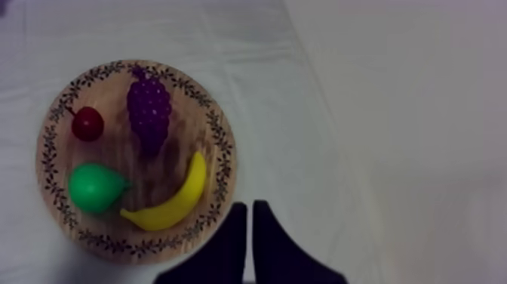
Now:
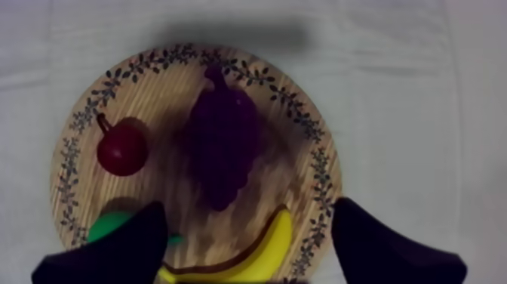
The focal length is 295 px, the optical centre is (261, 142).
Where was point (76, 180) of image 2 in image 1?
[55, 154]
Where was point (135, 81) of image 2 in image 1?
[89, 86]
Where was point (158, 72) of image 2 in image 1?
[102, 79]
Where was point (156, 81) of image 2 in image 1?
[102, 85]
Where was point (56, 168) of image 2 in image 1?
[40, 147]
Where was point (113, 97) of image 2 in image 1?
[76, 97]
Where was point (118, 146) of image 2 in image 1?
[86, 117]
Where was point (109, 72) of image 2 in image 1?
[72, 82]
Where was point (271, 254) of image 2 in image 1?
[194, 178]
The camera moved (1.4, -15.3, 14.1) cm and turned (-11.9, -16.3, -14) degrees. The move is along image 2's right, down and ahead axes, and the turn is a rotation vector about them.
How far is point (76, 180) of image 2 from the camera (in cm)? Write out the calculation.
Same point in image 1: (55, 154)
Lens distortion: too large to triangulate
Estimated depth: about 24.7 cm
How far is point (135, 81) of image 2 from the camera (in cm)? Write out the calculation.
Same point in image 1: (89, 86)
Lens distortion: too large to triangulate
Estimated depth: about 26.1 cm
